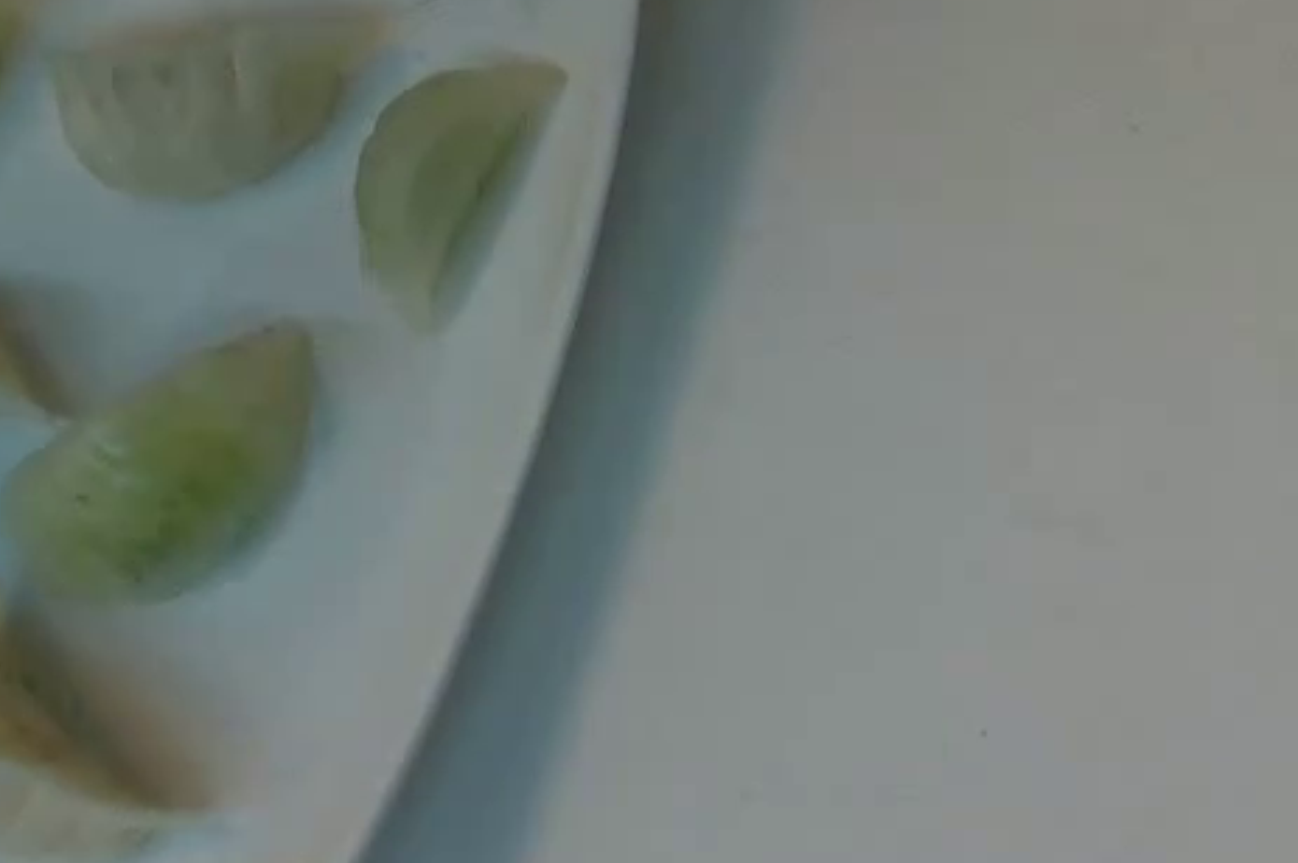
<question>how long the whitish dumpling at [144, 500] in real life
I need it in cm.</question>
<answer>5.3 centimetres</answer>
<question>5 centimetres of clearance, enough for the whitish dumpling at [144, 500]?</question>
<answer>yes</answer>
